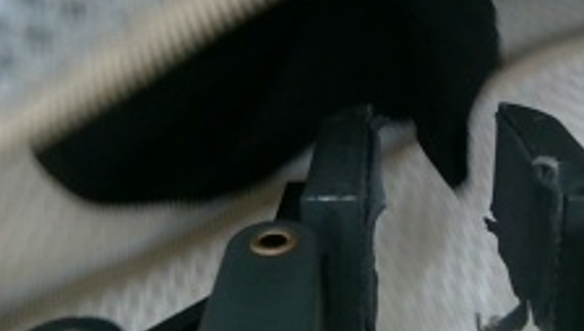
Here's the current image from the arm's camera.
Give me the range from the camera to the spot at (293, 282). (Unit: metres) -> about 0.06m
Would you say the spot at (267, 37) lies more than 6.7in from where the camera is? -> nope
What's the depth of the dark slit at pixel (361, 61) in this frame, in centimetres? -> about 11cm
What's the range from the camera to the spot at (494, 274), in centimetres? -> about 11cm
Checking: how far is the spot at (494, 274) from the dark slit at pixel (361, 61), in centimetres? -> about 5cm
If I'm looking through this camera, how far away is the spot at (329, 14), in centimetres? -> about 11cm
